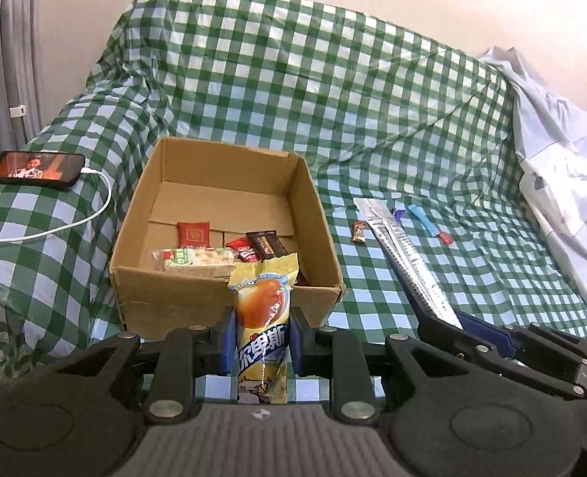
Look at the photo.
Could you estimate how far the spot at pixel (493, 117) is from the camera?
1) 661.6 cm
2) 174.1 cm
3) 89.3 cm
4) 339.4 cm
3) 89.3 cm
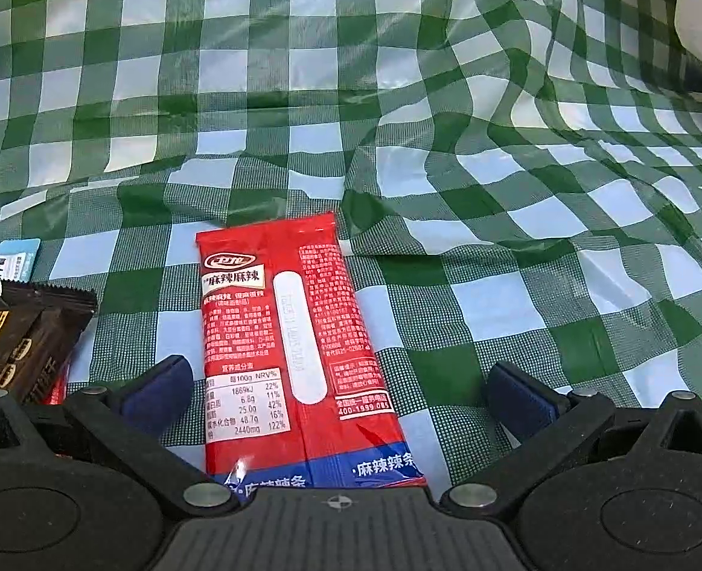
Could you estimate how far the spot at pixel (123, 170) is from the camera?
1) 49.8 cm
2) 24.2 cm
2) 24.2 cm
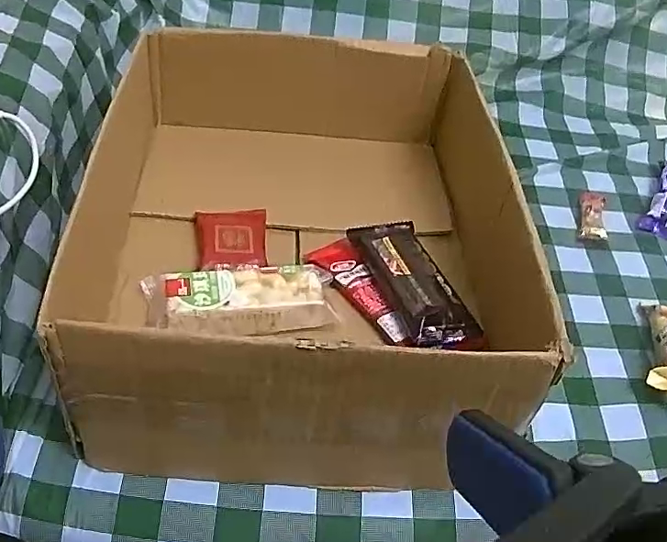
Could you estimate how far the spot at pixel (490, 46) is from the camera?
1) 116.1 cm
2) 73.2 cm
2) 73.2 cm
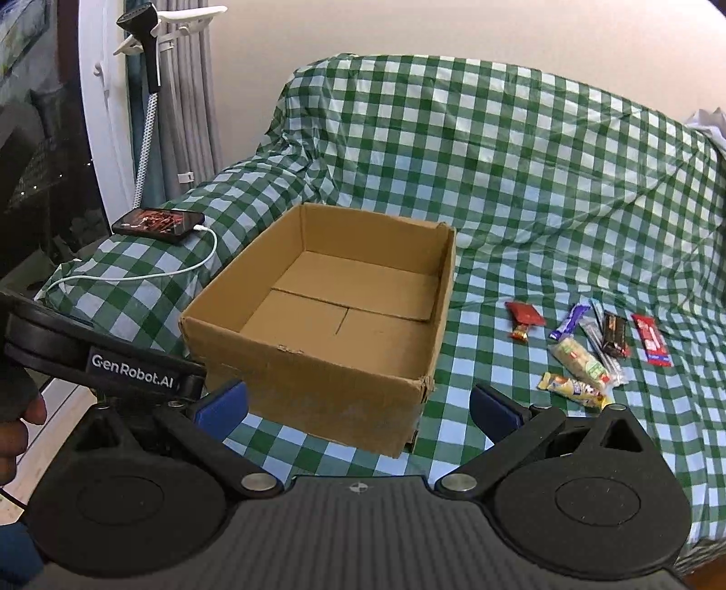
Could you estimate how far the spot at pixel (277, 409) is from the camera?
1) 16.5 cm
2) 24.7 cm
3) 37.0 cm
3) 37.0 cm
